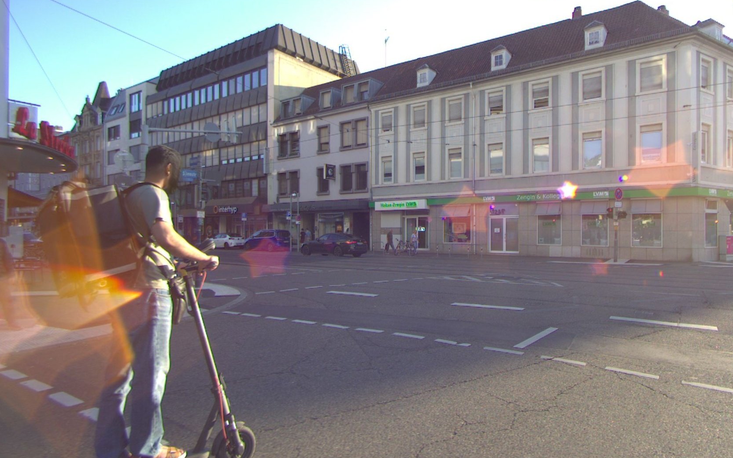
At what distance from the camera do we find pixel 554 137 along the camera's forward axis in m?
25.4

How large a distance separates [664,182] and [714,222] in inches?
166

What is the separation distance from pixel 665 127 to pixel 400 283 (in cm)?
1912

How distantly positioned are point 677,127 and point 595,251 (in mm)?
7420

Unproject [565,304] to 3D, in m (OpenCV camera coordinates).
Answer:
(3.84, 1.39, 8.17)

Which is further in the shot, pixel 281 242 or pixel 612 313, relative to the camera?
pixel 281 242

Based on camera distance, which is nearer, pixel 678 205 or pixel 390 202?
pixel 678 205

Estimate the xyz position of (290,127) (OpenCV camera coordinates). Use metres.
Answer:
(-6.82, -8.76, 39.51)

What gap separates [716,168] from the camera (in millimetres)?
22906

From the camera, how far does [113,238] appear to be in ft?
7.50

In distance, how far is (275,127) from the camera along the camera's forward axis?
40836 mm

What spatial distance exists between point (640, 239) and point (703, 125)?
6.76m

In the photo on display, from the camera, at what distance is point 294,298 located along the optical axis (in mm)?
9611

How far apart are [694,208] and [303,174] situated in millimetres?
28515

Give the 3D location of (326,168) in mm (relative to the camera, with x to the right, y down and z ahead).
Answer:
(-3276, -4808, 35743)

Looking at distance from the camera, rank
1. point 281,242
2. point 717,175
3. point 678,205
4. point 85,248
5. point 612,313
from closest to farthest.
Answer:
point 85,248 → point 612,313 → point 678,205 → point 717,175 → point 281,242

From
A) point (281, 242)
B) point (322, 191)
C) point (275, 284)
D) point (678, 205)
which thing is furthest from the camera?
point (322, 191)

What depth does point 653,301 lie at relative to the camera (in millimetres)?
8396

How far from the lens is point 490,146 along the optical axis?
93.0 ft

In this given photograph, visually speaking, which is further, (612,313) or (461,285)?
(461,285)

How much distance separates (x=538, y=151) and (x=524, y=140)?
1112 mm

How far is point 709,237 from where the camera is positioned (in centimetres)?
2293

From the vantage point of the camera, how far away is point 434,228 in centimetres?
3044
